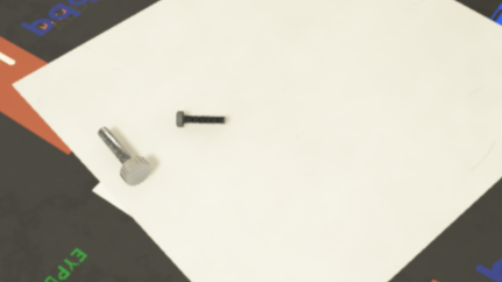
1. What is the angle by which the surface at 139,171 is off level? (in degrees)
89°
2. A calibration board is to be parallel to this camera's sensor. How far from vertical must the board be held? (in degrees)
51°
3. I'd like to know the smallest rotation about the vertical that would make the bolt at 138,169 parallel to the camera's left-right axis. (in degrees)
52°
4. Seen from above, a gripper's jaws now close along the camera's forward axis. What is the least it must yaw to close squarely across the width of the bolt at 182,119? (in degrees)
3°
